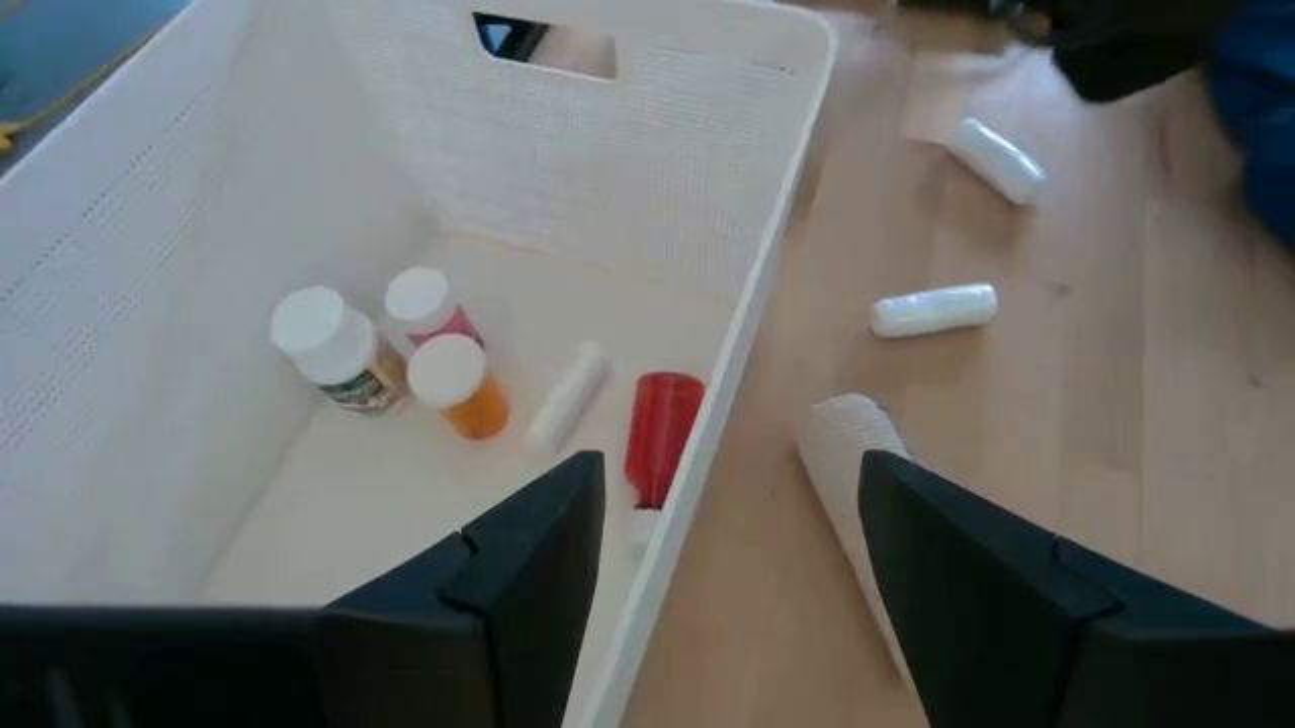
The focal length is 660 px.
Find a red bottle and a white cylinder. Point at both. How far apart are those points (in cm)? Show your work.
Red bottle: pixel (664, 437), depth ~ 39.4 cm
White cylinder: pixel (565, 395), depth ~ 43.5 cm
Difference in the image plane ~ 6.9 cm
Depth difference = 43.5 - 39.4 = 4.1 cm
Straight-line distance = sqrt(difference in the image plane**2 + depth difference**2) = sqrt(6.9**2 + 4.1**2) = 8.0 cm
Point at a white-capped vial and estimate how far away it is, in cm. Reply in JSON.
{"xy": [334, 348], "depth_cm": 37.6}
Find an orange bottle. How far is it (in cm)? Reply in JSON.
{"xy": [458, 385], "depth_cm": 37.8}
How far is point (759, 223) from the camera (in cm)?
39.9
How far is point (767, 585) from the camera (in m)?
0.378
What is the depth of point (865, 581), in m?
0.352
